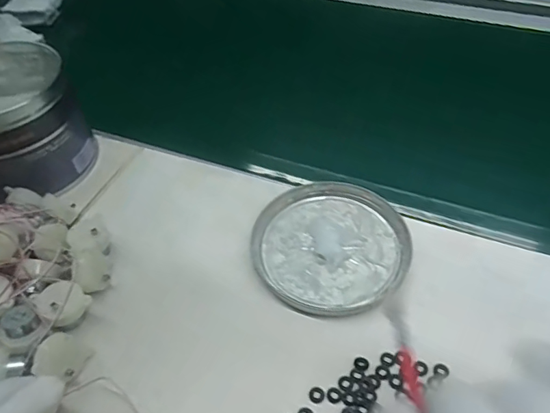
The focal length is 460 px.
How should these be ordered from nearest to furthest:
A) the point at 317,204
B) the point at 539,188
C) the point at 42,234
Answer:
1. the point at 42,234
2. the point at 317,204
3. the point at 539,188

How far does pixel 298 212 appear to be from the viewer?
0.420 meters

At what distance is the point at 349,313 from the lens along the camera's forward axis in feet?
1.155

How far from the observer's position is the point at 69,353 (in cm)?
32.1

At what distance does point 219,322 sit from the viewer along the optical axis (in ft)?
1.144

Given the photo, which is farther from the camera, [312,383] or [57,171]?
[57,171]

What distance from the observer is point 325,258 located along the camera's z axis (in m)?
0.382

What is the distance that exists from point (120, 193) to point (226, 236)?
0.121 metres

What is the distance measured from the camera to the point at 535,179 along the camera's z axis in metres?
0.918

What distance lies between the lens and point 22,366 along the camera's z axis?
304mm

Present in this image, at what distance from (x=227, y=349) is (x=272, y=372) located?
0.123 ft

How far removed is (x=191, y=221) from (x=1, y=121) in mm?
174

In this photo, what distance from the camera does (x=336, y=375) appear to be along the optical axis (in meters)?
0.317

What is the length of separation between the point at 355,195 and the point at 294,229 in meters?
0.068

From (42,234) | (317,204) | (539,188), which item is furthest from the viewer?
(539,188)

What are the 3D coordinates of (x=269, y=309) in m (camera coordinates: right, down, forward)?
(-0.004, 0.079, 0.355)

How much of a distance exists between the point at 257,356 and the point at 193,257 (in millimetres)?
103

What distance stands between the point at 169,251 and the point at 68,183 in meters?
0.144

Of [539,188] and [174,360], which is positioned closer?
[174,360]

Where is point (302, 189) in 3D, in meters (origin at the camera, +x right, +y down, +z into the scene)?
(0.025, -0.016, 0.429)

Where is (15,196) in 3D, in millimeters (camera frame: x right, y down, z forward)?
(-232, -9, 411)

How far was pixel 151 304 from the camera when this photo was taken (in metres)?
0.361

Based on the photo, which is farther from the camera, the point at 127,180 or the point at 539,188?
the point at 539,188
